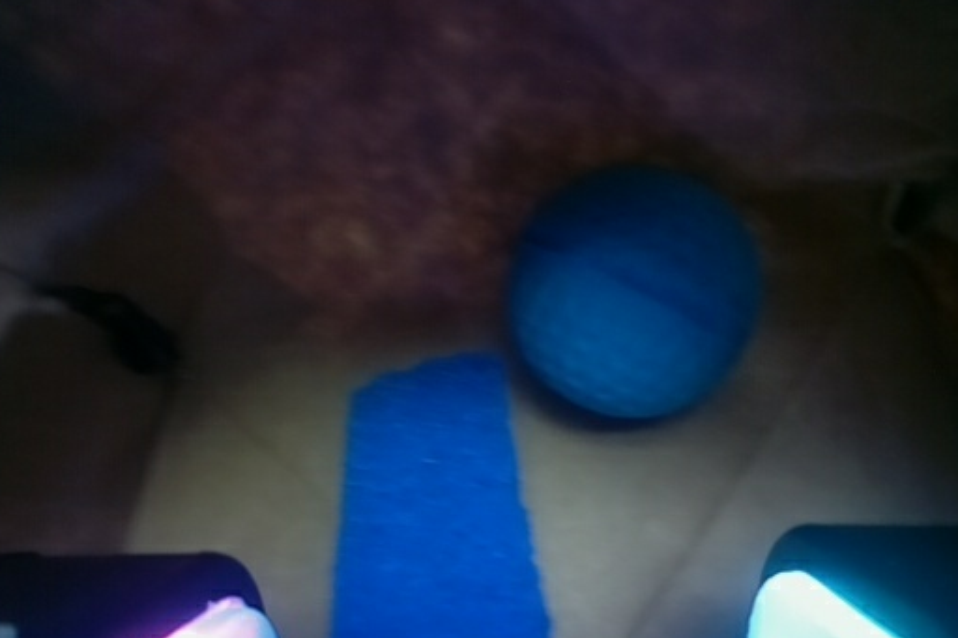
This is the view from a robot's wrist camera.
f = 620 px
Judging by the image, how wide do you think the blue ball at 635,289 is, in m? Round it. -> about 0.04 m
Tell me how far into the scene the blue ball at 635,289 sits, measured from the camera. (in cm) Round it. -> about 9 cm
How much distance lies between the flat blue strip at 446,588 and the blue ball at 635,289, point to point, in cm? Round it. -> about 5 cm
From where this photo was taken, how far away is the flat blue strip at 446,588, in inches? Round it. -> about 3 in
